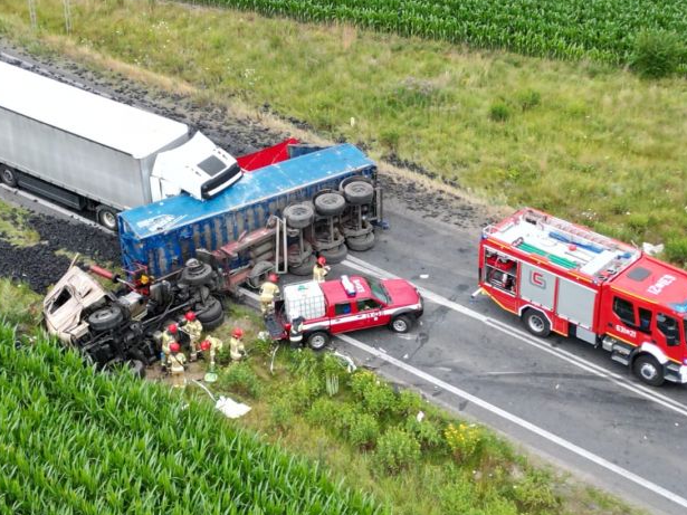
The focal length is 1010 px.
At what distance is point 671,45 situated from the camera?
37.6m

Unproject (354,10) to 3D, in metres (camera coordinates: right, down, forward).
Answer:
(0.46, -10.37, 42.33)

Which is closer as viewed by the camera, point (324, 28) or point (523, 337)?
point (523, 337)

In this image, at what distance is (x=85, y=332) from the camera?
23659 mm

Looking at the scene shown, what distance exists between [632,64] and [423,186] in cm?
1124

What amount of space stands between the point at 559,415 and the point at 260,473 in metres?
7.85

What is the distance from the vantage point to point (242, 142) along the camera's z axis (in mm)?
34778

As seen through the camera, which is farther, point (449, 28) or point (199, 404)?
point (449, 28)

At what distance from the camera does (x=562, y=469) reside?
21.7 meters

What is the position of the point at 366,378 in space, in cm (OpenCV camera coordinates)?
(55, 284, 2365)

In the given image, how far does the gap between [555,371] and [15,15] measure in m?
29.9

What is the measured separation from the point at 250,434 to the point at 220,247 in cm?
809

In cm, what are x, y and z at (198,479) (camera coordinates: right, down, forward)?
(-268, 411, 1846)

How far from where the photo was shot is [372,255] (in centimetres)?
2903

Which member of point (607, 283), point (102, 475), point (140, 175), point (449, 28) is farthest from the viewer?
point (449, 28)

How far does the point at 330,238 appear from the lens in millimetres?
28539

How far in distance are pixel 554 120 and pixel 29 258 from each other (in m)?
18.4

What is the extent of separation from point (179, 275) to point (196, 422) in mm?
6199

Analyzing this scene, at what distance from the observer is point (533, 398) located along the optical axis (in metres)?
23.8

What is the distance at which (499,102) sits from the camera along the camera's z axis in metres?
36.2

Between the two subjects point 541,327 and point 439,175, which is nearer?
point 541,327

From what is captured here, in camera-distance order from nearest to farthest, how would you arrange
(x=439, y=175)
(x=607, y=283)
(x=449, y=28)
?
1. (x=607, y=283)
2. (x=439, y=175)
3. (x=449, y=28)

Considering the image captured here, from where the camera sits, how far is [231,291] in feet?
88.0
